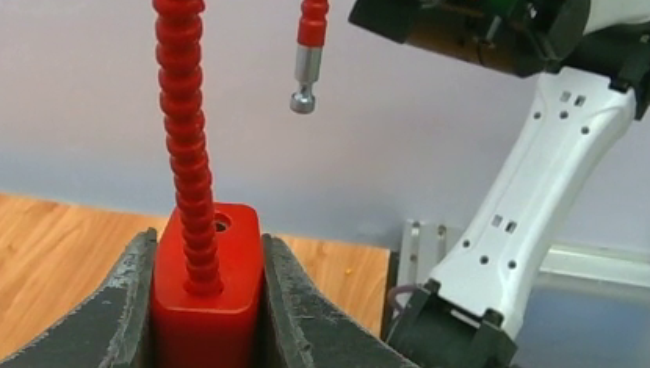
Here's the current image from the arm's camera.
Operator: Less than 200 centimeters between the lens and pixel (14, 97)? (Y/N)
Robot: Y
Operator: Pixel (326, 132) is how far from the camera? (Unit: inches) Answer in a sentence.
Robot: In this image, the depth of pixel (326, 132) is roughly 31.6 inches.
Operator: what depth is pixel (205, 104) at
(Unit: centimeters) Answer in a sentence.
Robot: In this image, the depth of pixel (205, 104) is roughly 80.3 centimeters.
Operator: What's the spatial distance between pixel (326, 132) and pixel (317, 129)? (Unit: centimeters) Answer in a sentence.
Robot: Going straight from pixel (326, 132) to pixel (317, 129) covers 1.2 centimeters.
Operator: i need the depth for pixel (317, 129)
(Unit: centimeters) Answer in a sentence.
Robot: From the viewpoint of this photo, pixel (317, 129) is 80.1 centimeters away.
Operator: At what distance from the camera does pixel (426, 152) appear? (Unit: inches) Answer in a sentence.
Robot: Pixel (426, 152) lies at roughly 31.4 inches from the camera.
